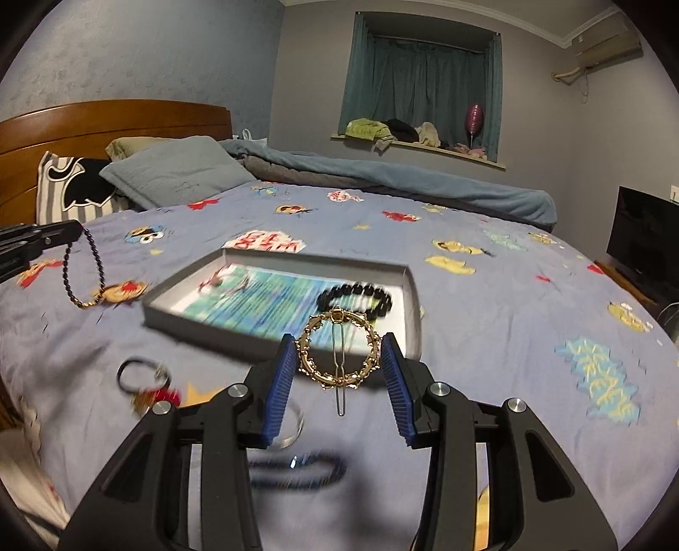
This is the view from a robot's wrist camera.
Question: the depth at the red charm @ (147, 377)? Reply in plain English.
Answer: 17.8 cm, roughly.

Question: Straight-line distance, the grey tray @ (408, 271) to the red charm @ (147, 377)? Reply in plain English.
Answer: Looks like 32.8 cm.

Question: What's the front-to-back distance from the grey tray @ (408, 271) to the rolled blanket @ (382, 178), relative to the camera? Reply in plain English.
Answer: Something like 81.2 cm.

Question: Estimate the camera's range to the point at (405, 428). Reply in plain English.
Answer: About 6.7 cm.

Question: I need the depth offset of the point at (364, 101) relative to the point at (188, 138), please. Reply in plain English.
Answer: That's about 116.1 cm.

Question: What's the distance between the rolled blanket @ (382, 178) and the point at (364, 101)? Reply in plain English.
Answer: ~164.3 cm

